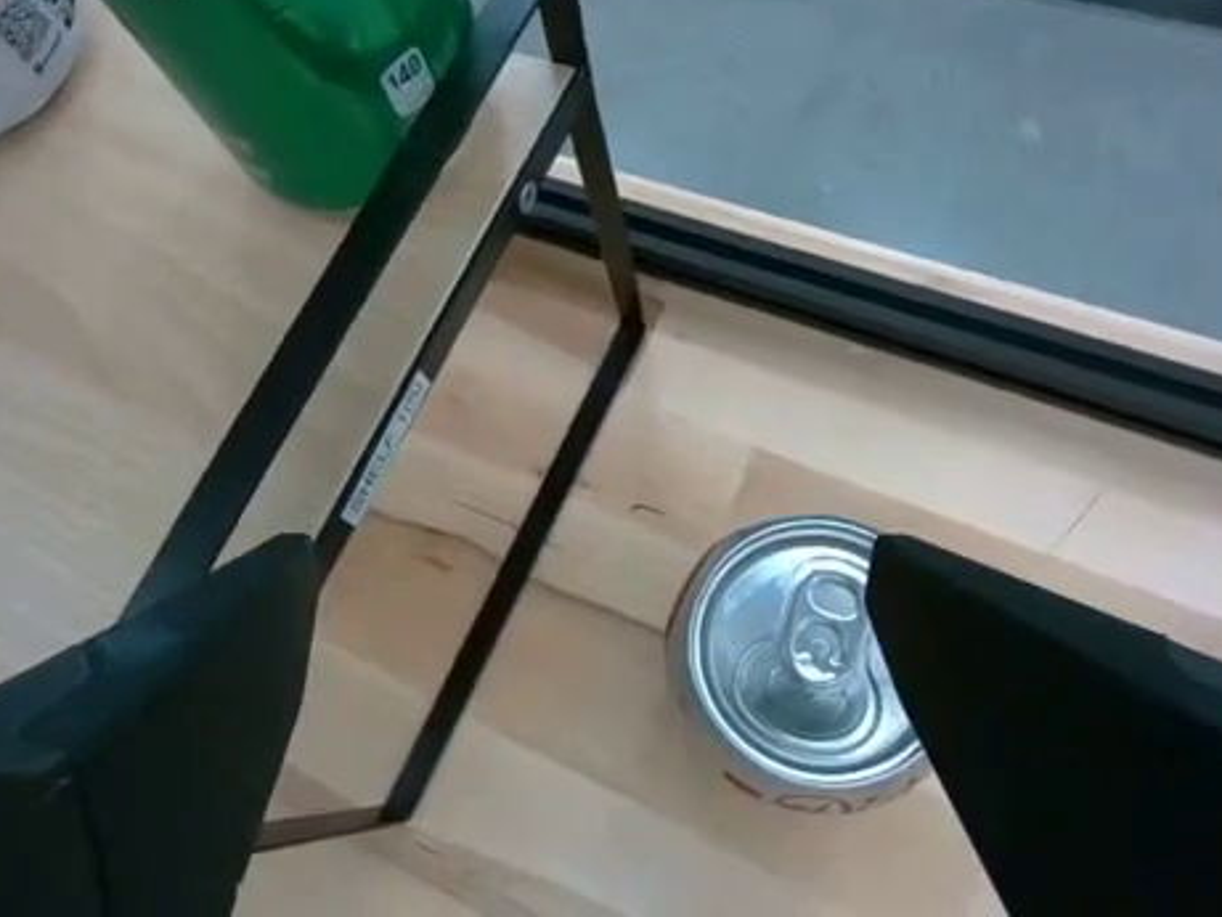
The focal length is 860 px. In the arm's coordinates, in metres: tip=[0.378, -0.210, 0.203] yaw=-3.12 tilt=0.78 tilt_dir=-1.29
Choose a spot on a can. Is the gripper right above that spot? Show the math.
Can: at (801, 650)
Where the gripper would land: (679, 660)
Offset right in the picture: about 0.025 m
Offset up in the picture: about 0.001 m
Picture right, in the arm's axes = (cos(yaw), sin(yaw)) = (cos(-3.12), sin(-3.12)) = (-1.000, -0.022)
Picture up, in the arm's axes = (-sin(yaw), cos(yaw)) = (0.022, -1.000)
Move = offset right * picture right + offset up * picture up = 0.025 * (-1.000, -0.022) + 0.001 * (0.022, -1.000) = (-0.025, -0.002) m
New position = tip + move = (0.378, -0.210) + (-0.025, -0.002) = (0.353, -0.212) m
Distance to move = sqrt((-0.025)^2 + (-0.002)^2) = 0.025 m
Lined up (within 0.02 m)? 0.025 >= 0.02, so no
